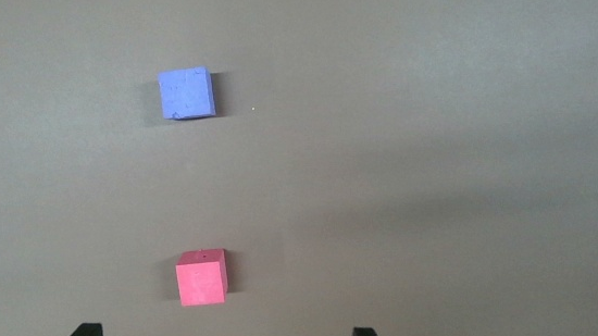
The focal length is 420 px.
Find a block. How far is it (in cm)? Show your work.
Position in the image: (201, 269)
Edges: (199, 250), (204, 303)
Apparent size = √((204 − 199)² + (303 − 250)²) = 53 px
Physical size ≈ 7.6 cm
Depth = focal length × physical size / apparent size = 420 × 7.6 / 53 = 60.2 cm
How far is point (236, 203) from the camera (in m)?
0.609
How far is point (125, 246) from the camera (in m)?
0.621
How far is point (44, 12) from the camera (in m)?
0.571
